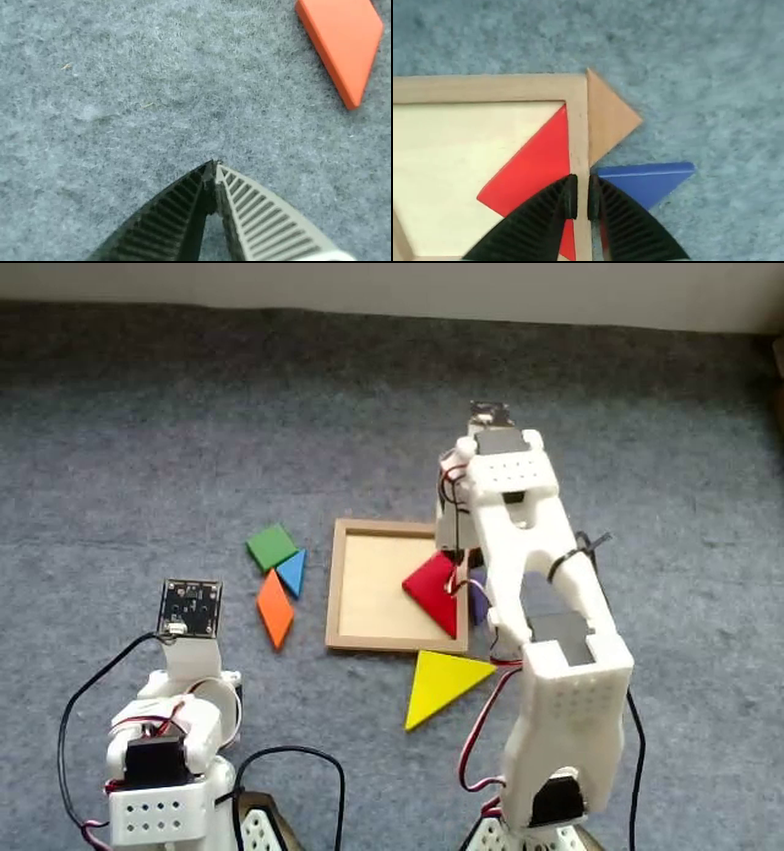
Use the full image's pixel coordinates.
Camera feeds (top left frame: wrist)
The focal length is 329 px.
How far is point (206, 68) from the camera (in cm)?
13.7
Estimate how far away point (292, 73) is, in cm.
13.5
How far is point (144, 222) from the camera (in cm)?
9.4
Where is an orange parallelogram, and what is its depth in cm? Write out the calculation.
Position in the image: (339, 20)
Edges: (311, 40), (374, 7)
Size in pixels = sqrt((374 - 311)**2 + (40 - 7)**2) = 71 px
Actual size ~ 2.7 cm
Distance from the camera = focal length * actual size / size in pixels = 329 * 2.7 / 71 = 12.5 cm
